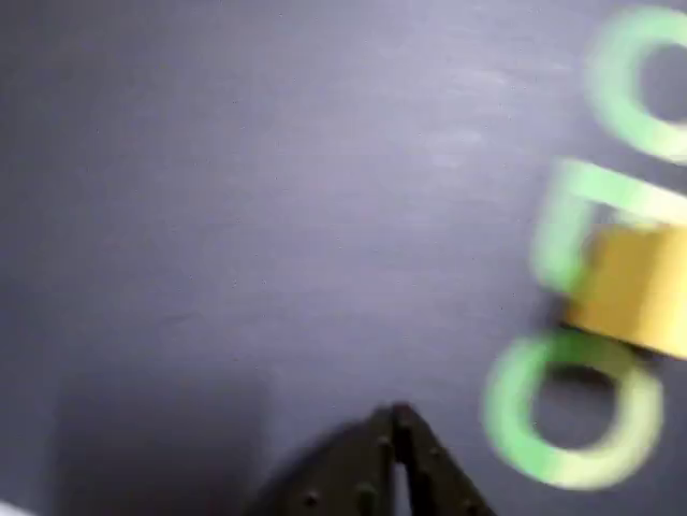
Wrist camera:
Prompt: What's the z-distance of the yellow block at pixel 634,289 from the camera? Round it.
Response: 8 centimetres.

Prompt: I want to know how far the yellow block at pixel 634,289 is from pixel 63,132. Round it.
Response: 14 centimetres.

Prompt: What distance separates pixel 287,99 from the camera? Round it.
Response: 10 centimetres.

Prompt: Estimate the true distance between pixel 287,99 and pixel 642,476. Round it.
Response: 14 centimetres.

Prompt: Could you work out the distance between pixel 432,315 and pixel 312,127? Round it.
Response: 6 centimetres.

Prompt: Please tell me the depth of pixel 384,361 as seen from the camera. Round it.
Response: 10 centimetres.

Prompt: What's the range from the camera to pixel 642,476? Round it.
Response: 10 centimetres.

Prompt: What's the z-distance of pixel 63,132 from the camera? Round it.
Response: 9 centimetres.

